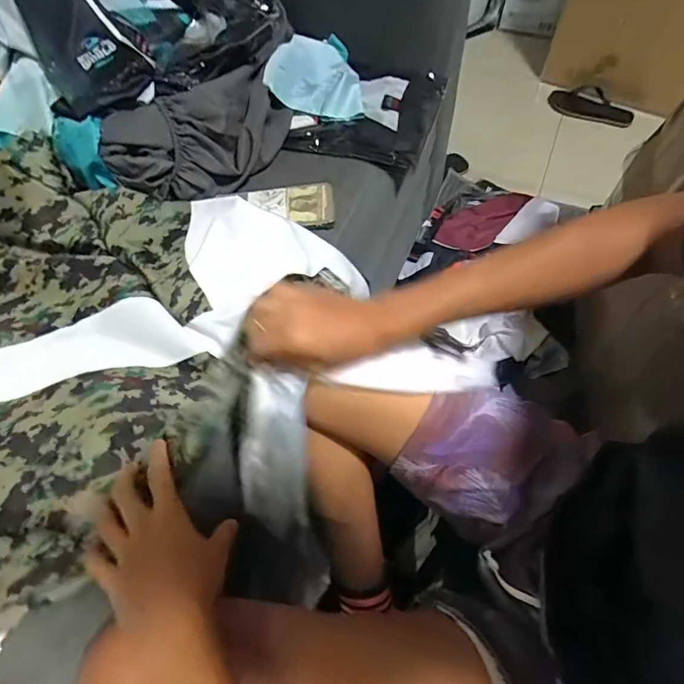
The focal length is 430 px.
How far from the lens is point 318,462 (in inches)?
19.40

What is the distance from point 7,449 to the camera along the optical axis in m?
0.42

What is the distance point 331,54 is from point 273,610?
2.515 ft

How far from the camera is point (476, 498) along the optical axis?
1.435 feet

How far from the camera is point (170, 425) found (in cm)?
39.8

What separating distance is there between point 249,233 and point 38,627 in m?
0.43

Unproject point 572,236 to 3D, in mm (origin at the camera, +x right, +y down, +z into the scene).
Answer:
(193, -87, 359)

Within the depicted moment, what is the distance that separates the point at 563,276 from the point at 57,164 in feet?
2.09

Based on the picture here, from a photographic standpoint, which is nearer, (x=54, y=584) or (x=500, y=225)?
(x=54, y=584)

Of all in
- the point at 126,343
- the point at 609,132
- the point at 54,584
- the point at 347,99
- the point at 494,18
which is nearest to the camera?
the point at 54,584

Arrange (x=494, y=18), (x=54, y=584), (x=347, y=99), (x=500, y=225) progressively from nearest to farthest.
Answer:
1. (x=54, y=584)
2. (x=347, y=99)
3. (x=500, y=225)
4. (x=494, y=18)

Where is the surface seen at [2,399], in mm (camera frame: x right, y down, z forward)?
(-365, 64, 461)

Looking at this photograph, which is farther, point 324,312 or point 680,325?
point 680,325

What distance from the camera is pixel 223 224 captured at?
525mm

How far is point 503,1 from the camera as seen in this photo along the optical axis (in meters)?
1.43

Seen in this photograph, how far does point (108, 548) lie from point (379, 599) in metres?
0.34

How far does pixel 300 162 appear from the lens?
2.168 feet

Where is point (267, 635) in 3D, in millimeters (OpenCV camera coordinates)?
(-53, 209, 295)

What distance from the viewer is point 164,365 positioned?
1.584 feet

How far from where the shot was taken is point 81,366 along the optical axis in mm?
484

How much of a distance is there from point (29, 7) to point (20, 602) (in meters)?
0.66

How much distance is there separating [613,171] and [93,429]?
1.25 meters

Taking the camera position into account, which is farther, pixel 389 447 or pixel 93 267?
pixel 93 267
